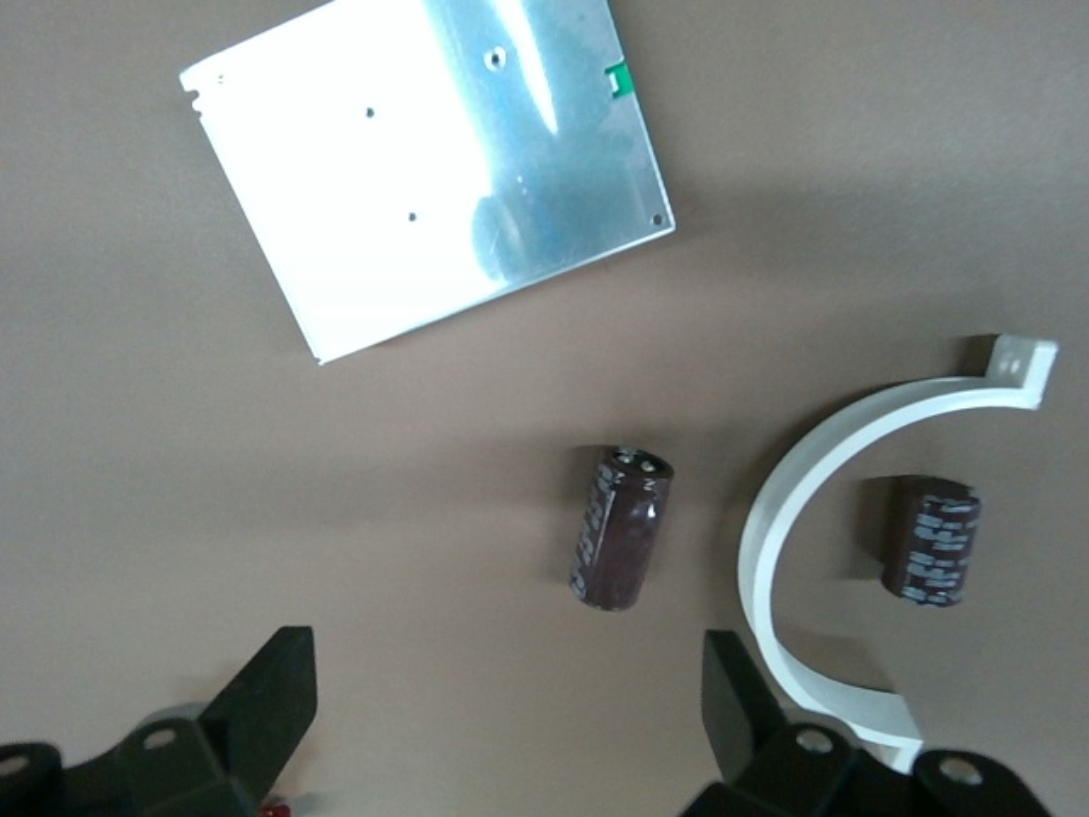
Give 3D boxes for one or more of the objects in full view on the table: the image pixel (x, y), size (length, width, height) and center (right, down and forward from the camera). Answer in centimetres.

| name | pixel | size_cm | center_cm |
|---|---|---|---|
| brown cylindrical capacitor | [630, 485] | [6.3, 2.9, 2.7] | [3.0, 4.7, 27.1] |
| brown cylindrical capacitor | [928, 557] | [4.7, 2.6, 3.0] | [15.4, 5.1, 26.8] |

